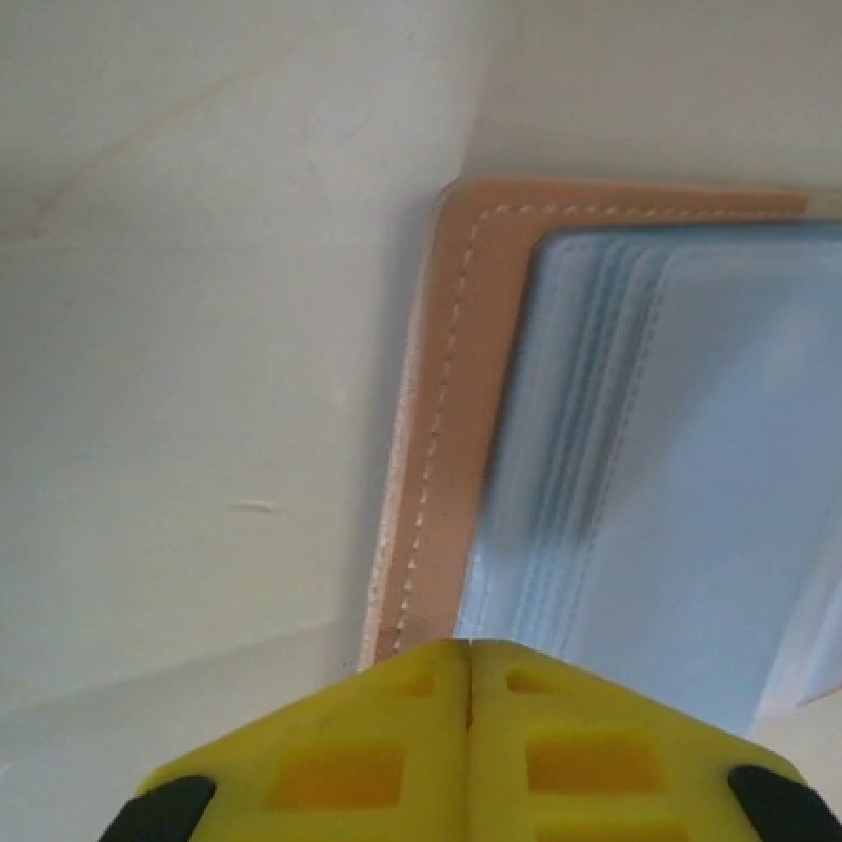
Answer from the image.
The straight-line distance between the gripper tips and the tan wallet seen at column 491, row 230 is 0.051 m.
